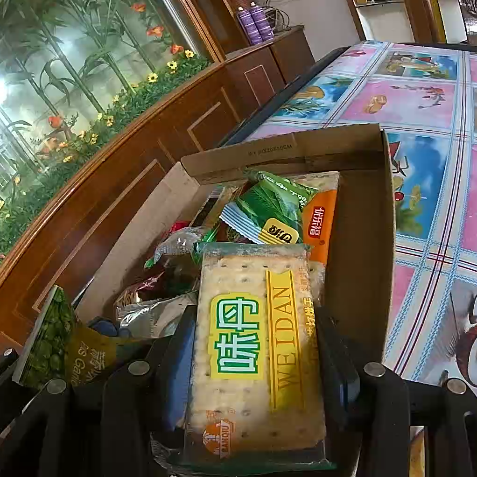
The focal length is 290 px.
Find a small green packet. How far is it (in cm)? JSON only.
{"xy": [267, 214], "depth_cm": 15.2}
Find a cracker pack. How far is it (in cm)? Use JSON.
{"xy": [254, 415], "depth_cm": 8.2}
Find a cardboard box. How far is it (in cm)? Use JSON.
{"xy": [363, 238], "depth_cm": 16.7}
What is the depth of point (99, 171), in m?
0.82
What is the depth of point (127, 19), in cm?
82.6
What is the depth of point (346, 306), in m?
0.14
